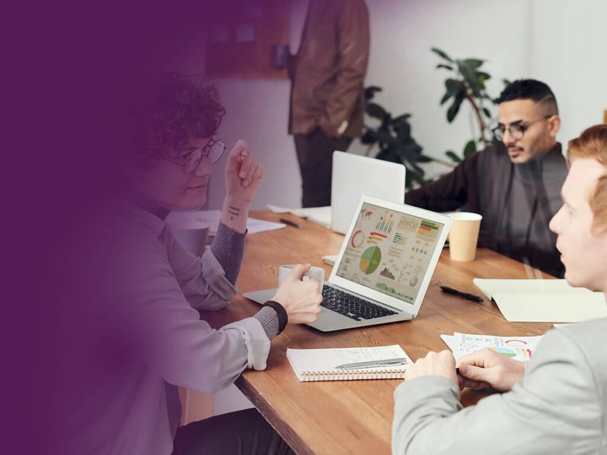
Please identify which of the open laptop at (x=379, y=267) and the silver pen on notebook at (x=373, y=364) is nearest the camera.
the silver pen on notebook
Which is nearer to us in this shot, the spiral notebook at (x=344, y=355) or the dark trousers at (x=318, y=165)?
the spiral notebook
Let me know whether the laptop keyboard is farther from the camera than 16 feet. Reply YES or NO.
NO
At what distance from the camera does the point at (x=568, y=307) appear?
roughly 8 feet
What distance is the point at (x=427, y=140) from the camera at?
roughly 17 feet
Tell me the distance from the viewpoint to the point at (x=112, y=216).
roughly 6 feet
